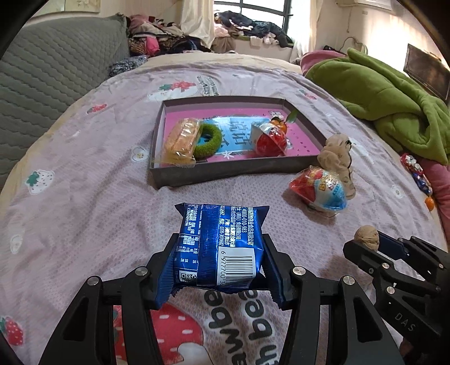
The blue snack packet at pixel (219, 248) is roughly 5.3 centimeters across.
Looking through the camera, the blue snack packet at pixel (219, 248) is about 9.7 centimeters away.
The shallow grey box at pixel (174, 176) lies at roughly 21.4 centimeters from the camera.
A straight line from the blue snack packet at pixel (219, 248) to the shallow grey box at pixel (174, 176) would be 14.1 centimeters long.
